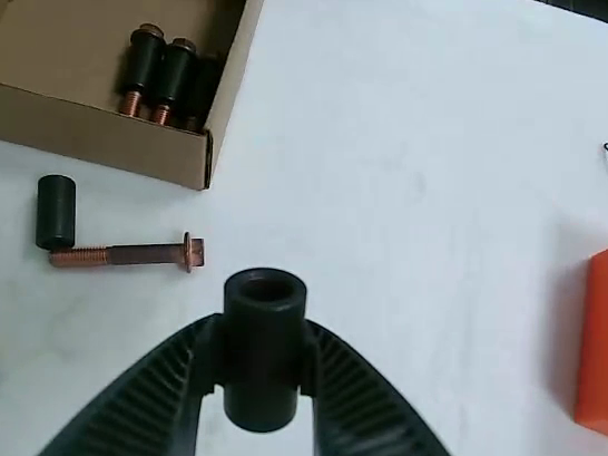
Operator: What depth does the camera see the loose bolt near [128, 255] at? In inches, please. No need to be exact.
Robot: 10 inches
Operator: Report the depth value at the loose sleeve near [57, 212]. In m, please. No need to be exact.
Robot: 0.24 meters
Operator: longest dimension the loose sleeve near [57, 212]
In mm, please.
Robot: 37 millimeters
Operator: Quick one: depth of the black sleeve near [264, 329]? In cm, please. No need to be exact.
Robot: 12 centimeters
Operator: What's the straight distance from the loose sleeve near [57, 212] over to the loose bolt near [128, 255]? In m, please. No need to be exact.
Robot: 0.04 meters
